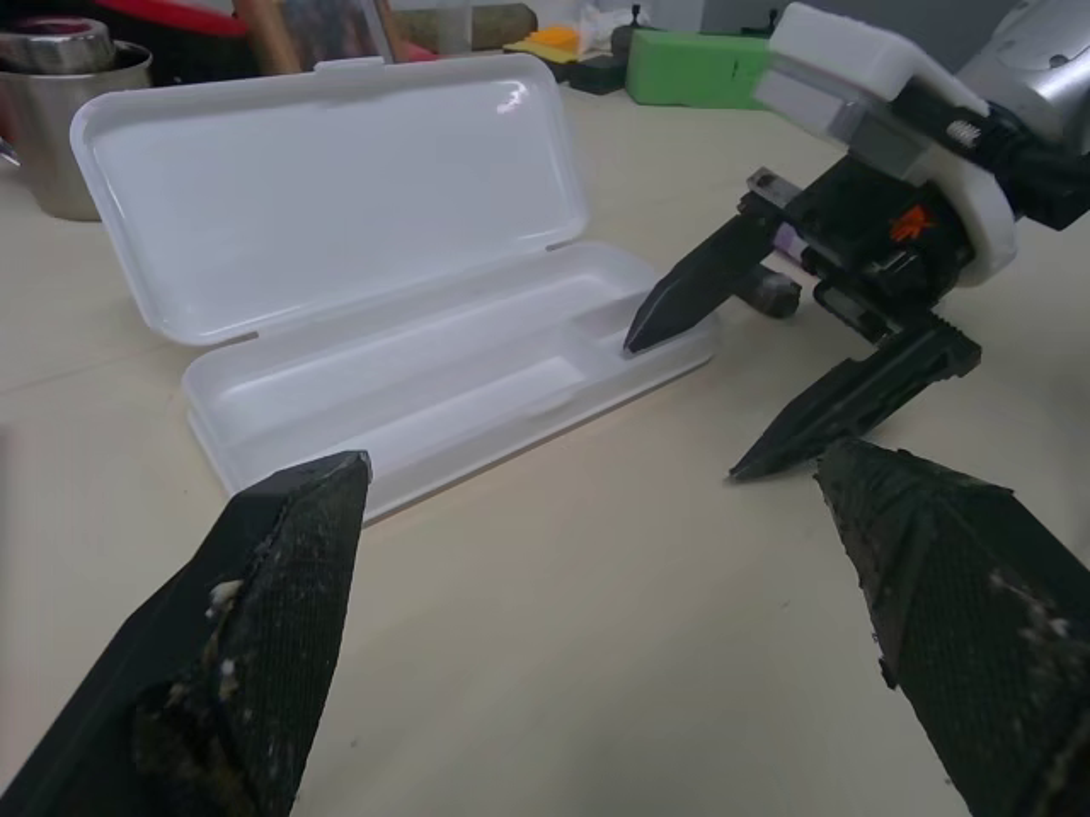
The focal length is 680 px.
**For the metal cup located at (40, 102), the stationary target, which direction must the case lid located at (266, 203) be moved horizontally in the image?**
left

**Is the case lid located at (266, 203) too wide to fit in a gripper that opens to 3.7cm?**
Yes

